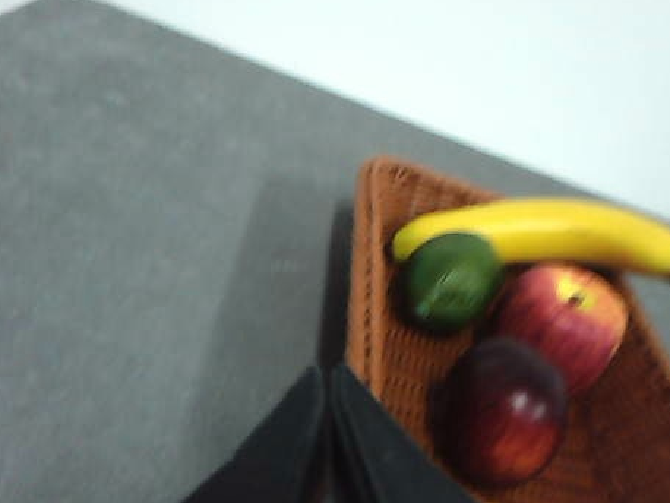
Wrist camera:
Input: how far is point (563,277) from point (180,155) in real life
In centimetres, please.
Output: 28.7
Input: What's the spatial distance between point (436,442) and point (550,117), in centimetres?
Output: 51.7
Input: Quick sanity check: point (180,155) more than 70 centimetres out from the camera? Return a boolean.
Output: False
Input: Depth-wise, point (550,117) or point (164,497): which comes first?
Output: point (164,497)
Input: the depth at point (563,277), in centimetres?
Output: 39.4
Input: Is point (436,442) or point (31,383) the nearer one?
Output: point (31,383)
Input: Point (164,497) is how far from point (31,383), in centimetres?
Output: 7.8
